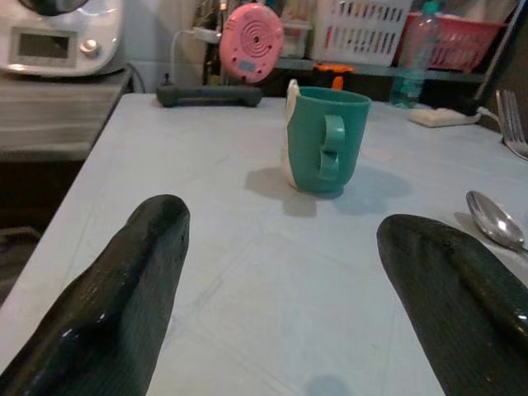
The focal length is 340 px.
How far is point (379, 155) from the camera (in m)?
0.471
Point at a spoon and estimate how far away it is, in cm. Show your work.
Pixel: (494, 219)
Endpoints: (483, 233), (504, 211)
Size in the image = sqrt((504 - 483)^2 + (233 - 211)^2) = 30 px
True size: about 2.6 cm
Distance = focal length * true size / size in the image = 340 * 2.6 / 30 = 29.5 cm
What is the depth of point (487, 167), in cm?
48.0
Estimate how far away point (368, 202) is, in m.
0.339
